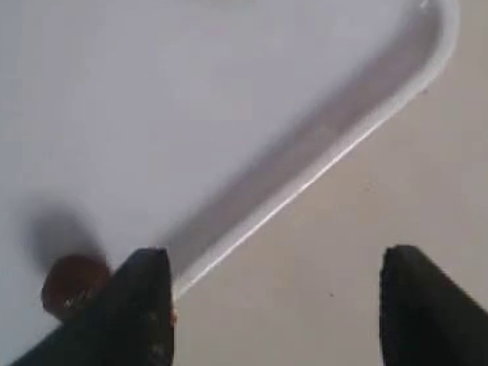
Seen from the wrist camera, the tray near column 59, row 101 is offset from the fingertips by 3.1 inches left.
